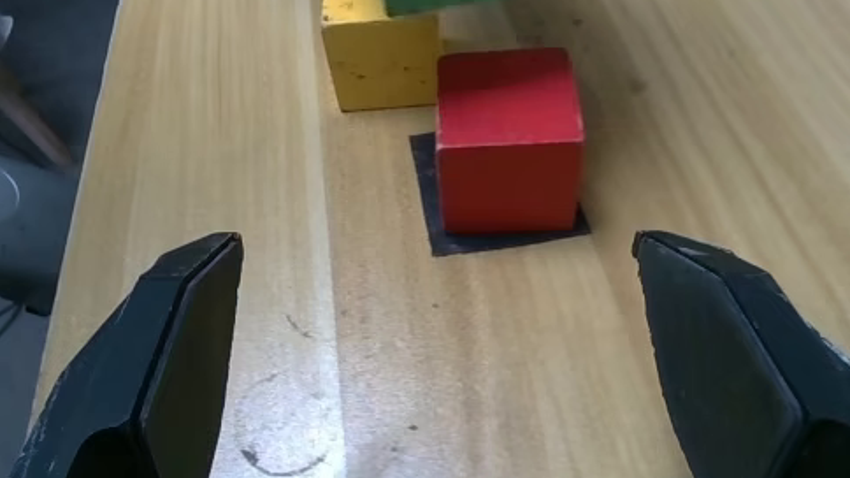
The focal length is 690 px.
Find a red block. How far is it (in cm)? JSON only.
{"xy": [510, 116], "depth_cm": 19.2}
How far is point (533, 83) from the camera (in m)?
0.20
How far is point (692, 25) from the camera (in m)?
0.27
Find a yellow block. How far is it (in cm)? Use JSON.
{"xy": [381, 55], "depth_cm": 24.0}
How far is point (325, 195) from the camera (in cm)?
23.6
